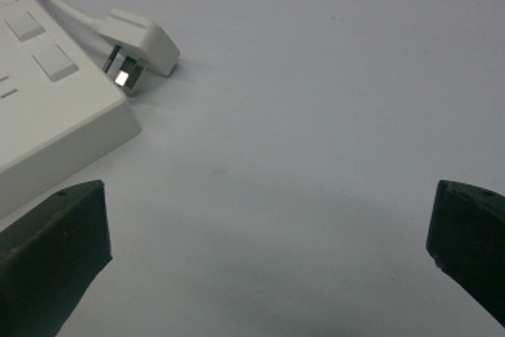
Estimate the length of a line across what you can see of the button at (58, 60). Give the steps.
Physical size ≈ 1.4 cm
Edges: (44, 71), (66, 55)
Size in the image = sqrt((66 - 44)^2 + (71 - 55)^2) = 27 px
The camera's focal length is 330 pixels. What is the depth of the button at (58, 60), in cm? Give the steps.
Distance from the camera = focal length * physical size / size in the image = 330 * 1.4 / 27 = 17.1 cm
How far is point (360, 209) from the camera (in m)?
0.148
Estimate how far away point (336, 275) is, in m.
0.133
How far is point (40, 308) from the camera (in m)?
0.064
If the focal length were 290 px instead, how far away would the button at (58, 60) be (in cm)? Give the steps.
Distance from the camera = focal length * physical size / size in the image = 290 * 1.4 / 27 = 15.0 cm
